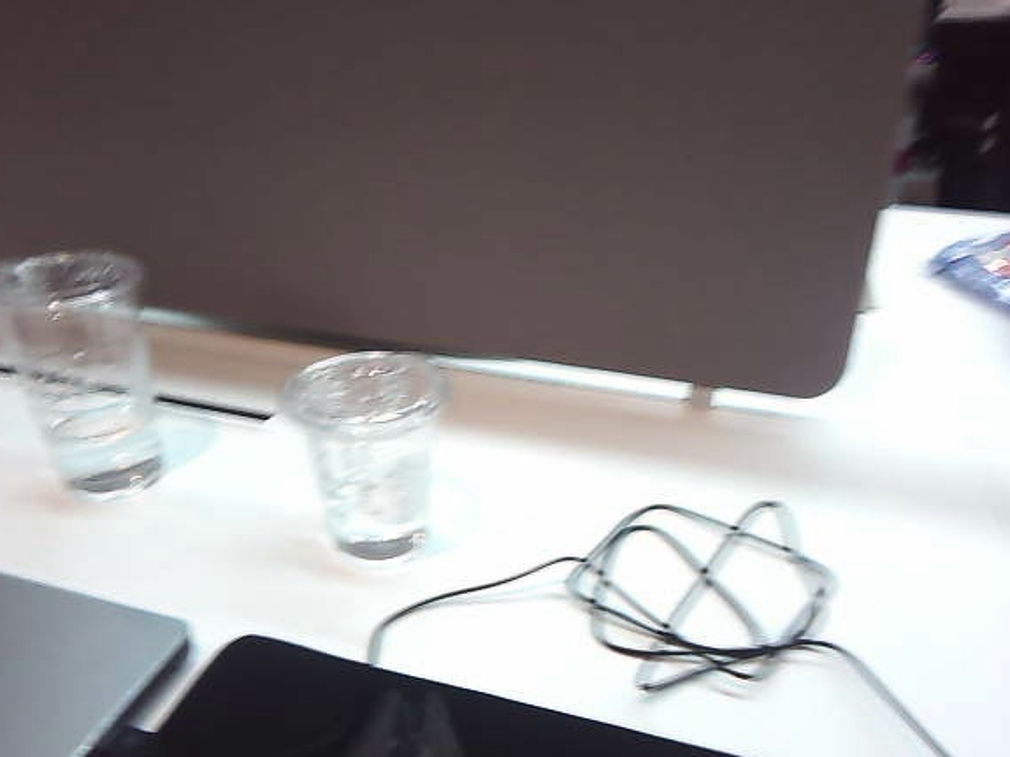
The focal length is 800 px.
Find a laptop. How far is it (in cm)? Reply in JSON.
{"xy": [30, 666], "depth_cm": 38.1}
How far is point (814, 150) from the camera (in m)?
0.520
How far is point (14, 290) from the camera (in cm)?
48.1
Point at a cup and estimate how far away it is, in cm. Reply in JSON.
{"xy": [62, 311], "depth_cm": 46.1}
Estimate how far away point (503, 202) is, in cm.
60.6
